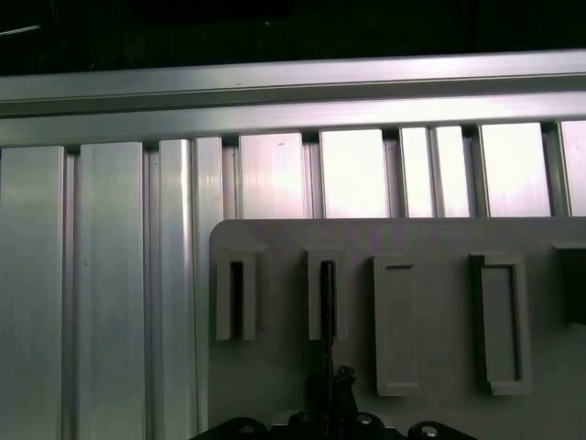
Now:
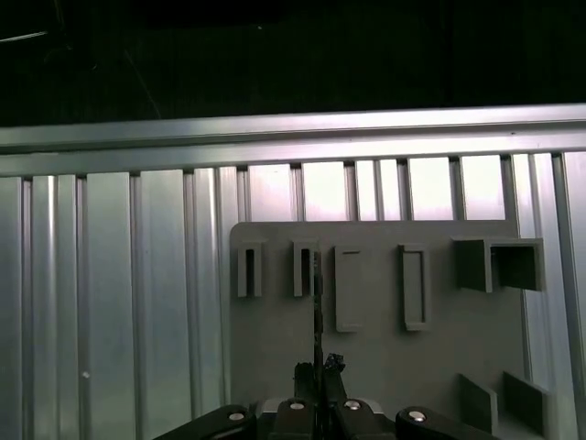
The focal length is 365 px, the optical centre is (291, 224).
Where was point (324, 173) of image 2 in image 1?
[354, 147]
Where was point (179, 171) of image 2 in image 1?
[138, 145]
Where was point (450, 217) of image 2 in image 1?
[548, 214]
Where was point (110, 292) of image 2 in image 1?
[29, 328]
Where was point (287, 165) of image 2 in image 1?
[297, 135]
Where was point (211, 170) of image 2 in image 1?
[184, 143]
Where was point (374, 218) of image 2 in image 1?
[430, 215]
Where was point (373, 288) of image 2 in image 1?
[432, 323]
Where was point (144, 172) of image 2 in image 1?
[85, 146]
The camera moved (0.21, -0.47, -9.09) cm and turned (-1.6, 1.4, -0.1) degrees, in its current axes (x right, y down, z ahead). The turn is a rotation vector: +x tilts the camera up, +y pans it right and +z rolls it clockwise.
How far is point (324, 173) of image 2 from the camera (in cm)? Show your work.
In image 1: (354, 147)
Lens distortion: small
Corrected for the turn = (354, 147) rotated by (1.6, -1.4, 0.1) degrees = (345, 137)
Disparity in y = 137 − 173 = -36 px
Pixels from centre = 137 − 224 = -87 px
Depth = (focal length × move down − pixels from centre × move ahead) / disparity = (365 × (-0.47) − (-87) × (-9.09)) / (-36) = (-171.55 − 790.83) / (-36) = -962.38 / (-36) = 26.7 cm
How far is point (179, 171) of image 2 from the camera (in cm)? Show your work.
In image 1: (138, 145)
Lens distortion: small
Corrected for the turn = (138, 145) rotated by (1.6, -1.4, 0.1) degrees = (127, 133)
Disparity in x = 127 − 179 = -52 px
Pixels from centre = 127 − 291 = -164 px
Depth = (focal length × move right − pixels from centre × move ahead) / disparity = (365 × 0.21 − (-164) × (-9.09)) / (-52) = (76.65 − 1490.76) / (-52) = -1414.11 / (-52) = 27.2 cm
